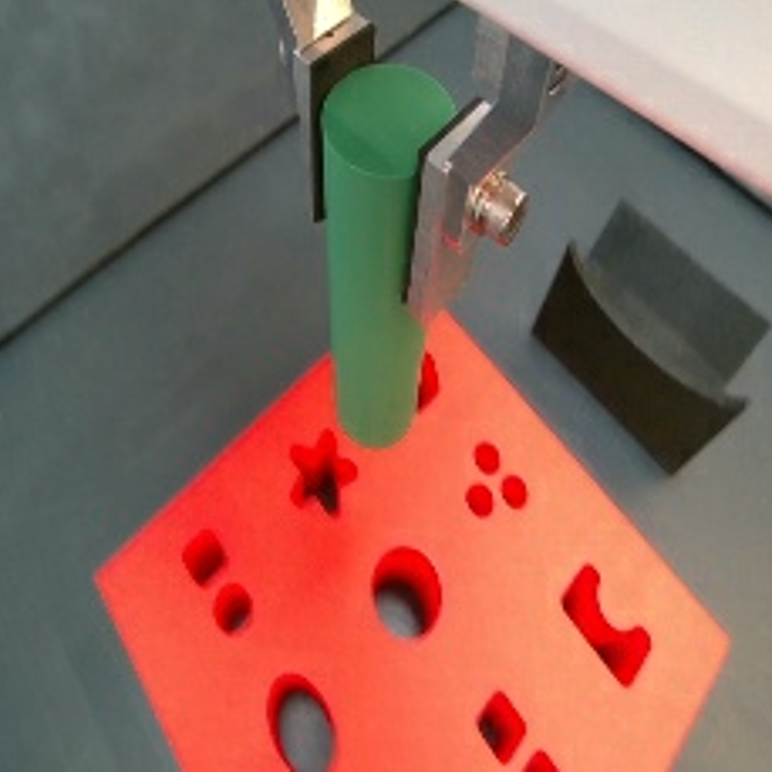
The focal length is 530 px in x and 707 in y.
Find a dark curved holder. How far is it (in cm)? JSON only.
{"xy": [669, 328], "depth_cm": 38.8}
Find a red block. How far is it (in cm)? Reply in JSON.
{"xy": [557, 635], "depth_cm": 25.9}
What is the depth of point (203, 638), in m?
0.25
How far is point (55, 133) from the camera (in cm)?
37.1
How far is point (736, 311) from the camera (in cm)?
36.4
